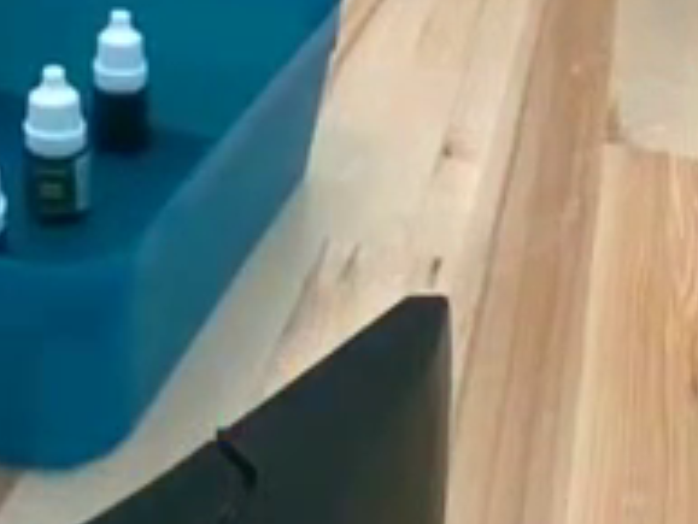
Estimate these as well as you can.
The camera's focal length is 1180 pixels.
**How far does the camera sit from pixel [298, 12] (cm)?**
Approx. 41.2 cm

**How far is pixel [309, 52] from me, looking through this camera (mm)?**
Approx. 371 mm

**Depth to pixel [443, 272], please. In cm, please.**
Approx. 38.6 cm

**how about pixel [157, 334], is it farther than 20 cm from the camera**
Yes

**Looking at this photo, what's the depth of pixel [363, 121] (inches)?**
Approx. 18.3 in

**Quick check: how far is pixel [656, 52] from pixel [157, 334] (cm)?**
Approx. 32.6 cm

